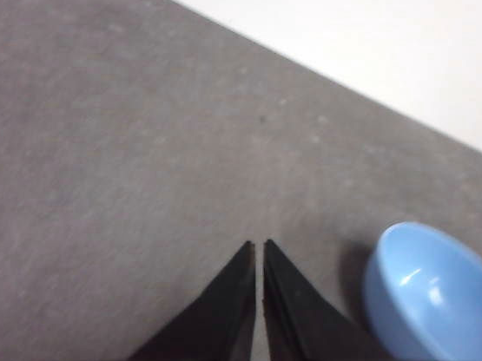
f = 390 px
Lining the jaws up with the blue bowl at (439,306) requires a translation of 0.149 meters right and 0.163 meters down.
The axial distance from the jaws to the blue bowl at (439,306) is 0.162 meters.
